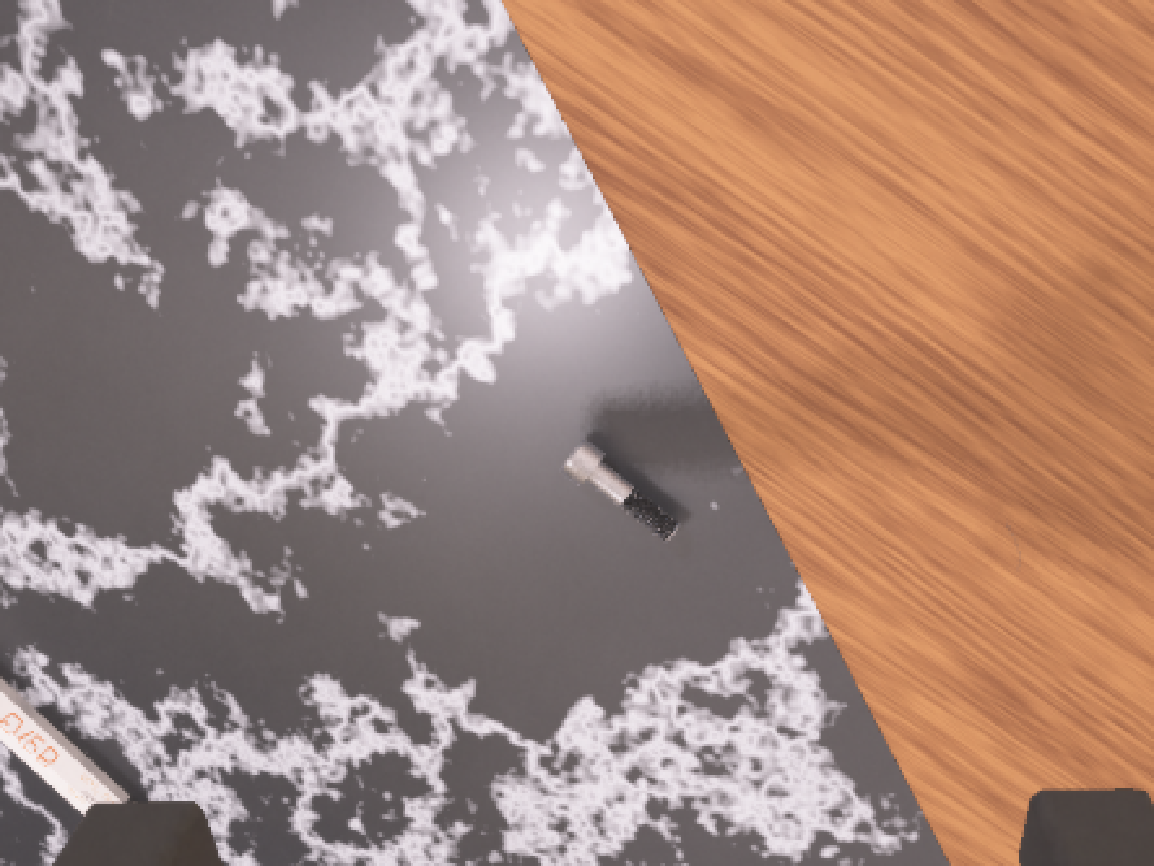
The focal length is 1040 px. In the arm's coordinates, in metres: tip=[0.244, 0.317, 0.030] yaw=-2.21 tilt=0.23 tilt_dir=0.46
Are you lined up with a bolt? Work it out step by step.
Bolt: at (617, 490)
Going straight down, the gripper lands at: (730, 525)
Gap right in the image: about -0.020 m
Gap up in the image: about 0.009 m
Image right, in the arm's axes = (cos(yaw), sin(yaw)) = (cos(-2.21), sin(-2.21)) = (-0.597, -0.803)
Image up, in the arm's axes = (-sin(yaw), cos(yaw)) = (0.803, -0.597)
Move = gap right * image right + gap up * image up = -0.020 * (-0.597, -0.803) + 0.009 * (0.803, -0.597) = (0.019, 0.011) m
Target = tip + move = (0.244, 0.317) + (0.019, 0.011) = (0.263, 0.328) m
Distance to move = sqrt(0.019^2 + 0.011^2) = 0.022 m
Lined up (within 0.02 m)? 0.022 >= 0.02, so no
